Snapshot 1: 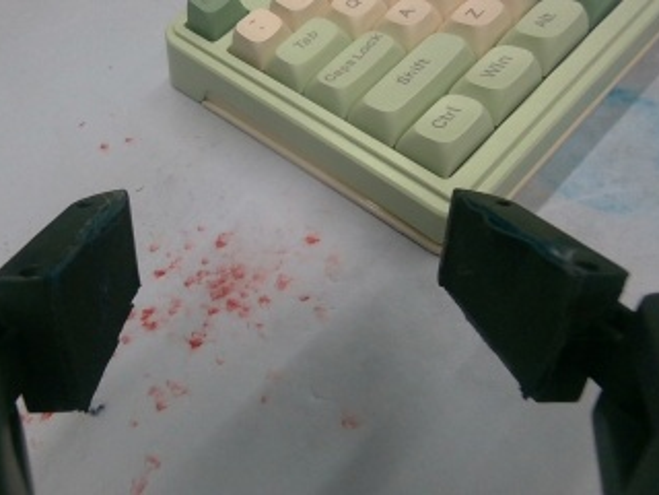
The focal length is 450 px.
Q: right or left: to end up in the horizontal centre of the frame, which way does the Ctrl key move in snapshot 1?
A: left
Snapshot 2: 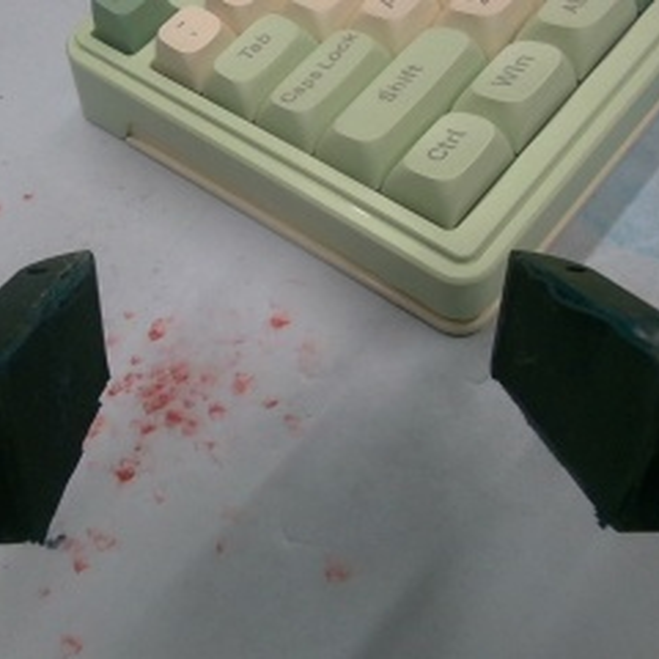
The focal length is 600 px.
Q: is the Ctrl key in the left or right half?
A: right
